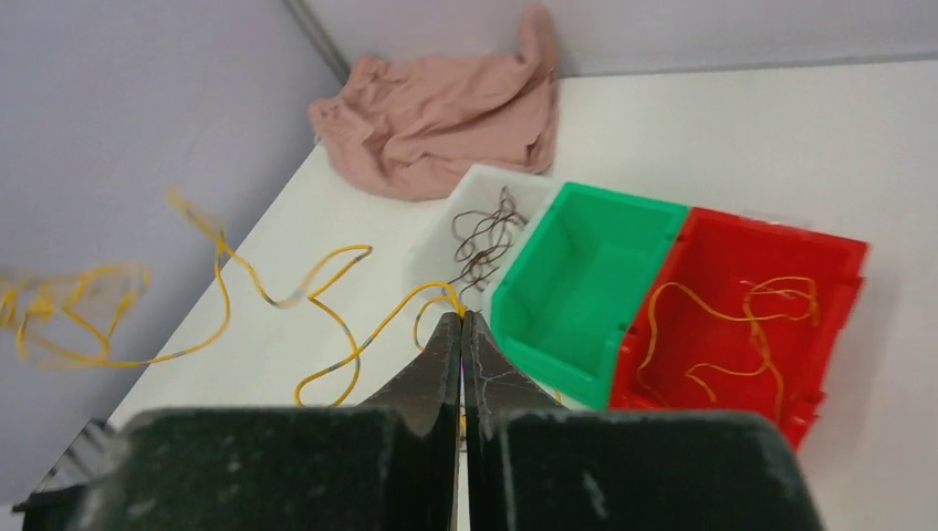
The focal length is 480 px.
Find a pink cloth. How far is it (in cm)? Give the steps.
Position in the image: (431, 115)
Endpoints: (329, 150), (555, 82)
Apparent size = √((555 - 329)² + (150 - 82)²) = 236 px
Actual size ≈ 36.5 cm
Distance from the camera = focal length × actual size / apparent size = 480 × 36.5 / 236 = 74.2 cm
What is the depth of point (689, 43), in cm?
59.7
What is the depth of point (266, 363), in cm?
61.0
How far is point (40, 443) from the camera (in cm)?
65.8
